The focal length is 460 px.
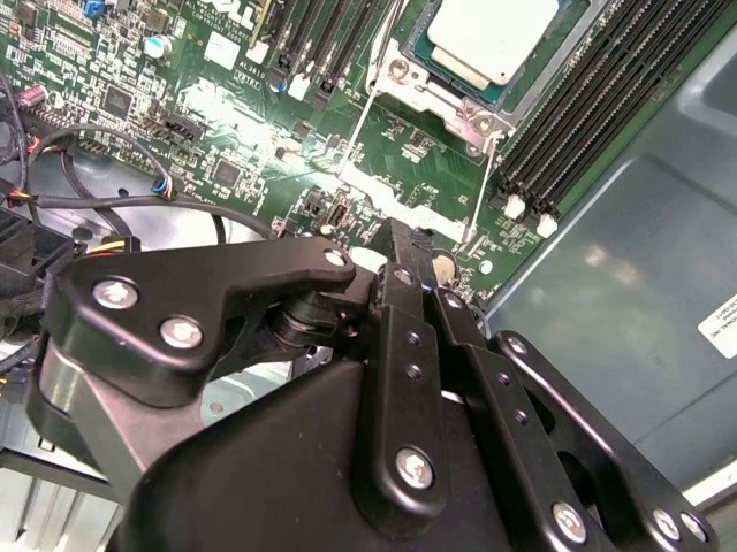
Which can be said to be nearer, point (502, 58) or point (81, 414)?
point (81, 414)

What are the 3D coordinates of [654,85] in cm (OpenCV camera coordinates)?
(12.9, -8.4, 20.2)

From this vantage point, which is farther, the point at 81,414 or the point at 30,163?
the point at 30,163

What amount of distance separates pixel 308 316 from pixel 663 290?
0.136 metres

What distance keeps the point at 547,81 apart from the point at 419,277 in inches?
5.07

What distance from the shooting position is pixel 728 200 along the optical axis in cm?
15.9

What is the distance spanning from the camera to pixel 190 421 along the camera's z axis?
69 mm

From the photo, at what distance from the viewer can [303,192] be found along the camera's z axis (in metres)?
0.236

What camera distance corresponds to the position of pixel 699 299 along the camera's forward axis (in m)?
0.152

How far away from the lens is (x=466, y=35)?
18.8 centimetres

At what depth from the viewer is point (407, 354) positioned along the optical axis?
8.8 centimetres

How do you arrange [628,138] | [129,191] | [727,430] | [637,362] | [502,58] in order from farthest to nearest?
[129,191], [628,138], [502,58], [637,362], [727,430]

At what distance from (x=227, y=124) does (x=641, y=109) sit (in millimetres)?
194

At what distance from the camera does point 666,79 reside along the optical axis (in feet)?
0.659

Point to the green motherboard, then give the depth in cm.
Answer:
[232, 109], 21.4 cm

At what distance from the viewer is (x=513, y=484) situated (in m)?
0.072

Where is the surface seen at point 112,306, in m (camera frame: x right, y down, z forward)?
(-0.038, 0.005, 0.067)

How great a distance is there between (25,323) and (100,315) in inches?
6.53
